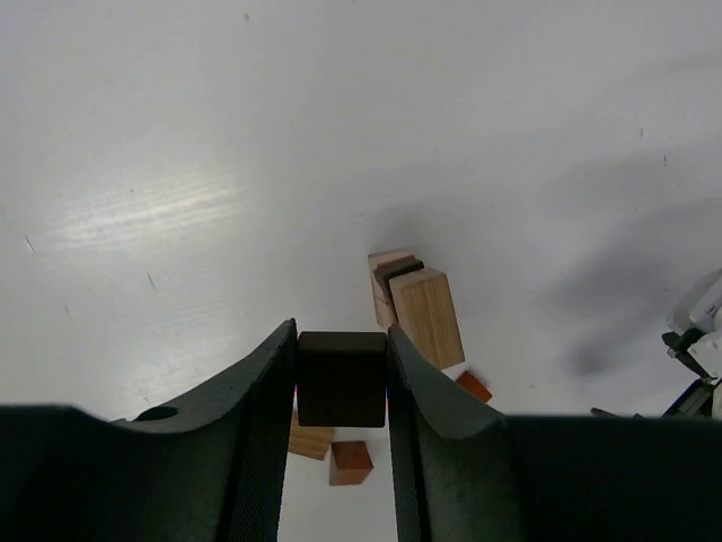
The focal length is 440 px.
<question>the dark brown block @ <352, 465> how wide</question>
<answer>3.3 cm</answer>
